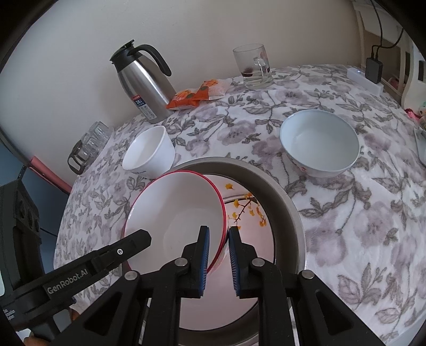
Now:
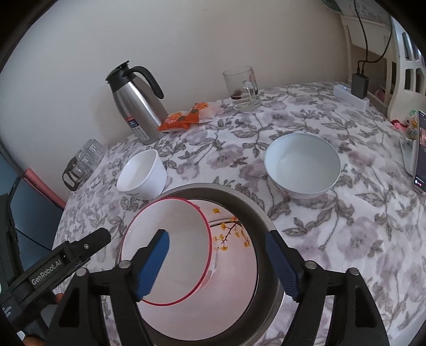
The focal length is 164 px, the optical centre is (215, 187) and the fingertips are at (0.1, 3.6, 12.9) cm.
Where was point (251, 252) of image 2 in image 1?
[267, 233]
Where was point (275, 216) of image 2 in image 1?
[291, 195]
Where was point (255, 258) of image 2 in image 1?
[272, 239]
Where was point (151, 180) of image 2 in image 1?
[158, 157]
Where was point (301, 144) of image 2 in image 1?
[317, 121]
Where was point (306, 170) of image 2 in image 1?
[322, 148]
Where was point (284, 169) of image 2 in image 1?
[300, 145]
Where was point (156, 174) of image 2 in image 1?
[163, 151]
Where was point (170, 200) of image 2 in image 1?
[181, 173]
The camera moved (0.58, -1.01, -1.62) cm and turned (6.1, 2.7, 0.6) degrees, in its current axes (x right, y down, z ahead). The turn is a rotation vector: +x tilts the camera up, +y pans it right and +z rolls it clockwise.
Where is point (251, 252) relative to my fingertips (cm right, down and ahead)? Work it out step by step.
Match in image 1: (267, 233)
Lens distortion: too large to triangulate
Estimated depth: about 15.7 cm
Right of the camera: about 3.6 cm
Down from the camera: about 6.7 cm
From the fingertips = (right, down, depth) - fingertips = (3.6, 6.7, 15.7) - (0.1, 3.6, 12.9) = (3.5, 3.1, 2.8) cm
Between the fingers? no
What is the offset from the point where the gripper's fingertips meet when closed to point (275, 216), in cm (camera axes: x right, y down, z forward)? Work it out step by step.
Match in image 1: (291, 195)
Lens distortion: small
Without the rotation = (291, 195) rotated by (-6.1, -2.7, -0.6) degrees = (283, 212)
Parallax in x = 283 - 275 = 8 px, too small to triangulate
Estimated depth: about 22.4 cm
Right of the camera: about 8.7 cm
Down from the camera: about 4.2 cm
From the fingertips = (right, down, depth) - fingertips = (8.7, 4.2, 22.4) - (0.1, 3.6, 12.9) = (8.6, 0.6, 9.5) cm
Between the fingers? no
